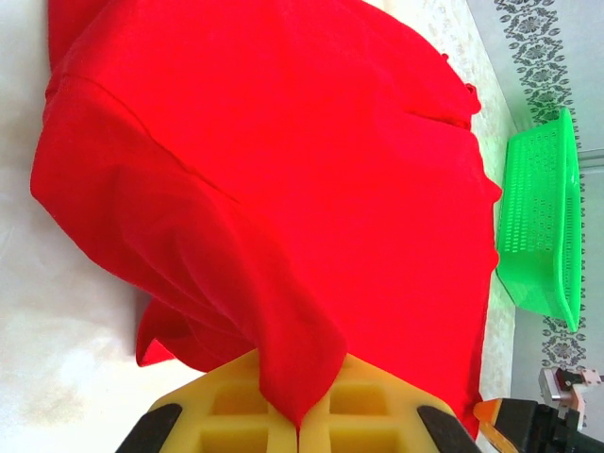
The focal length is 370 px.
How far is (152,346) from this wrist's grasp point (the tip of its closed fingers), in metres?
0.11

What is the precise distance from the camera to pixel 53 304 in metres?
0.15

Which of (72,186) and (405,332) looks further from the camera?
(405,332)

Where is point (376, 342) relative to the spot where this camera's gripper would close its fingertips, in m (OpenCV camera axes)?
(0.064, 0.057, 0.207)

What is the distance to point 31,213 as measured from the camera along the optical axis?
0.14 m

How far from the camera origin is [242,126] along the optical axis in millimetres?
210

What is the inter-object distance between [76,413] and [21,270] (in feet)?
0.21

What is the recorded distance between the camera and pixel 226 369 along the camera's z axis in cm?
7.7

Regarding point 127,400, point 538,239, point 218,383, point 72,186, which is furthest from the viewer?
point 538,239

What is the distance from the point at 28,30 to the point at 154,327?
134 mm

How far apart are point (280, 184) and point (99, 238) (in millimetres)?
119

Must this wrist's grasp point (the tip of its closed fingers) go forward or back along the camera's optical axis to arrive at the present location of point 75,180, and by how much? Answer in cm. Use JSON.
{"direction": "forward", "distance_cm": 4.0}

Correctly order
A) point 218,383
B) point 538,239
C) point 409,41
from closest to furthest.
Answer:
point 218,383
point 409,41
point 538,239

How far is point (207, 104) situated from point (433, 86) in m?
0.24

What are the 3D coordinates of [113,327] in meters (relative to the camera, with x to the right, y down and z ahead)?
(-0.082, 0.044, 0.166)

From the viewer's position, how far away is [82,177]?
13.3 cm

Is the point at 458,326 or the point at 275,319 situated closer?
the point at 275,319

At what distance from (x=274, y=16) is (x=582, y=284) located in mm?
831

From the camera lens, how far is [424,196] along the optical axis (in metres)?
0.33

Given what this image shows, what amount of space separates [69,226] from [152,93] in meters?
0.07

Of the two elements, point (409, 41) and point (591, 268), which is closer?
point (409, 41)

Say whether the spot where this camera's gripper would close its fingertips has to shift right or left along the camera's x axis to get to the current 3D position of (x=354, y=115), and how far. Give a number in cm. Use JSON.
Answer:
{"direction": "right", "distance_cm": 4.2}

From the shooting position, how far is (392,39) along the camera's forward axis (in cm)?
31.0

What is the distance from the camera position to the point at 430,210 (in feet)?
1.13

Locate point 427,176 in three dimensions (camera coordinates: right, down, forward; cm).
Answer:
(11.8, -4.8, 33.3)

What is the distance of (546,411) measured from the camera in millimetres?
412

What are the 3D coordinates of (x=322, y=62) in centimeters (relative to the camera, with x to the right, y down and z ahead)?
(1.8, -11.1, 24.5)
